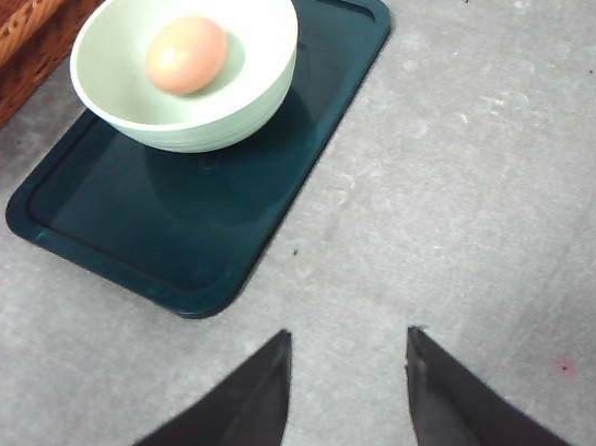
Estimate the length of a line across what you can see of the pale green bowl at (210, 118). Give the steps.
Actual size ≈ 12.7 cm
Edges: (71, 58), (294, 58)
Size in pixels = 294 - 71 = 223 px
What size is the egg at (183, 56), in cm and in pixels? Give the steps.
Actual size ≈ 5.6 cm
Edges: (155, 85), (216, 24)
Size in pixels = √((216 - 155)² + (85 - 24)²) = 86 px
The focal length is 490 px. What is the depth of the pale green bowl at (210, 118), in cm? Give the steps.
Depth = focal length × actual size / size in pixels = 490 × 12.7 / 223 = 27.9 cm
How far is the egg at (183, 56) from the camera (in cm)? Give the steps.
Depth = focal length × actual size / size in pixels = 490 × 5.6 / 86 = 31.9 cm
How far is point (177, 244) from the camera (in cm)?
29.4
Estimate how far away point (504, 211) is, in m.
0.298
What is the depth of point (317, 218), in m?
0.303
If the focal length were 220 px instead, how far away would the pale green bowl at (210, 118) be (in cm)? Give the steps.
Depth = focal length × actual size / size in pixels = 220 × 12.7 / 223 = 12.5 cm
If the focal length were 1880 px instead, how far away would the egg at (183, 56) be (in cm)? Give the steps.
Depth = focal length × actual size / size in pixels = 1880 × 5.6 / 86 = 122.4 cm
